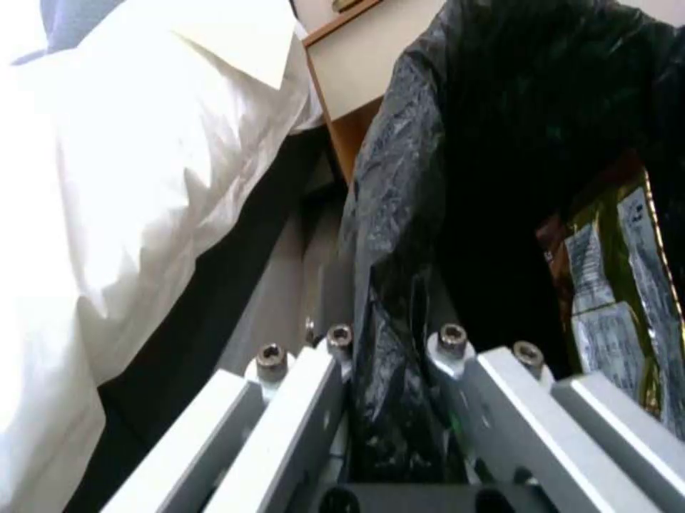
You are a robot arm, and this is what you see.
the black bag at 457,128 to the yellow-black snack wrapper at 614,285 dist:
0.115 m.
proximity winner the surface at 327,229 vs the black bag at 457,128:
The black bag at 457,128.
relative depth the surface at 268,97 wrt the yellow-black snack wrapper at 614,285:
0.477 m.
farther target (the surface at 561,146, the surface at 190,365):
The surface at 190,365.
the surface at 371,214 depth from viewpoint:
0.103 m.
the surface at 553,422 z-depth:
0.066 m.
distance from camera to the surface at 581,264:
0.205 m.
